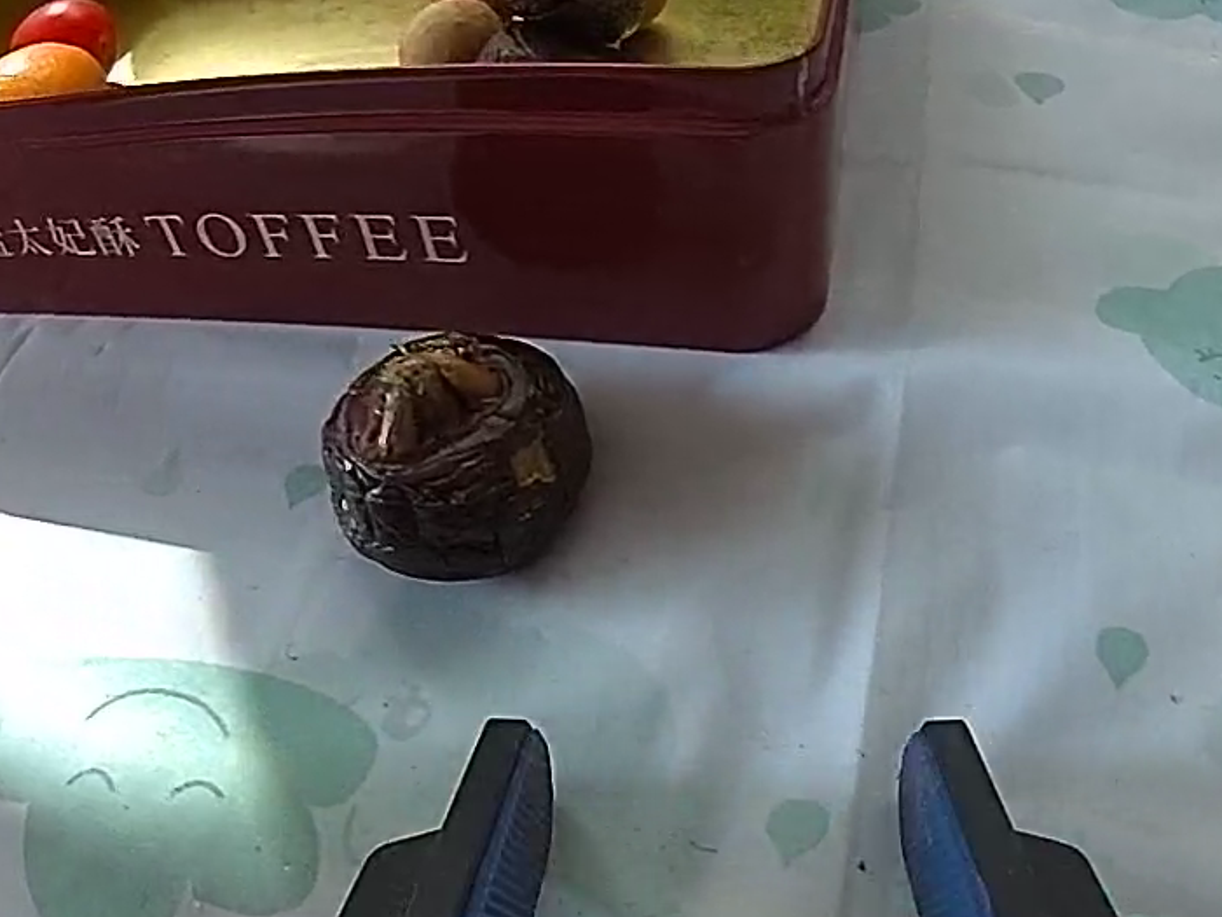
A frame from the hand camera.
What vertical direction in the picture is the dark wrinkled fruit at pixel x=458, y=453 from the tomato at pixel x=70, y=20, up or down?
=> down
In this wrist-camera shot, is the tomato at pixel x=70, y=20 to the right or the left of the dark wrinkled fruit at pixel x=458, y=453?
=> left
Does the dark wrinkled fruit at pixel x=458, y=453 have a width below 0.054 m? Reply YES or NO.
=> YES
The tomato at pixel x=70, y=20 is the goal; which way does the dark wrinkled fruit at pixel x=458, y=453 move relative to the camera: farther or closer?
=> farther
